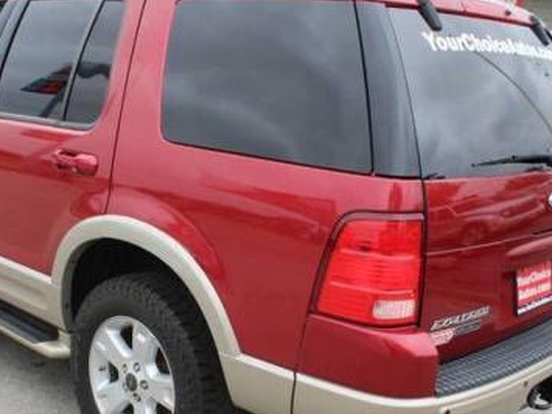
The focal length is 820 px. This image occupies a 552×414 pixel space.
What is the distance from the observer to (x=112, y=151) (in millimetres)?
3060

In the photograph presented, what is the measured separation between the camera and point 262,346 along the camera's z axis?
8.65ft

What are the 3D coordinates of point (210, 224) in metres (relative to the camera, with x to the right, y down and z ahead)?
(-0.22, 0.06, 2.72)

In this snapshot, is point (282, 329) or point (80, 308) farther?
point (80, 308)

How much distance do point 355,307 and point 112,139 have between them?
1.19 m

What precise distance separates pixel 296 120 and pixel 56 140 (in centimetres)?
118

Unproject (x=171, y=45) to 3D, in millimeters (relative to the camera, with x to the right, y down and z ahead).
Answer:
(-385, -593, 3031)

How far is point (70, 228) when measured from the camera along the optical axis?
10.5 ft

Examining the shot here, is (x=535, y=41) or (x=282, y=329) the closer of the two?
(x=282, y=329)

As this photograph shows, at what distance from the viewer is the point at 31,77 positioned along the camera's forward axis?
360 cm

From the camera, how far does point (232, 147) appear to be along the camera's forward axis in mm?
2731

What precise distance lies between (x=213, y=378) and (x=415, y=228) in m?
0.92

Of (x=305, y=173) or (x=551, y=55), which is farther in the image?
(x=551, y=55)

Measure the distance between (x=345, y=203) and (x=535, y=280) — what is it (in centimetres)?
95

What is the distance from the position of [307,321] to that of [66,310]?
1299 millimetres

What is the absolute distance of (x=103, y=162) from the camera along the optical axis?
308 centimetres

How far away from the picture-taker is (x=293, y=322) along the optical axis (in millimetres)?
2554

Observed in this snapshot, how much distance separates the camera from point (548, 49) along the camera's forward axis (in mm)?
3433

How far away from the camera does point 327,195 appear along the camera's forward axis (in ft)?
8.13

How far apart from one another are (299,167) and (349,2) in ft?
1.78

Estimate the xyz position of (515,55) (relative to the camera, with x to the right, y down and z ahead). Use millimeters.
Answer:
(872, -553, 3117)
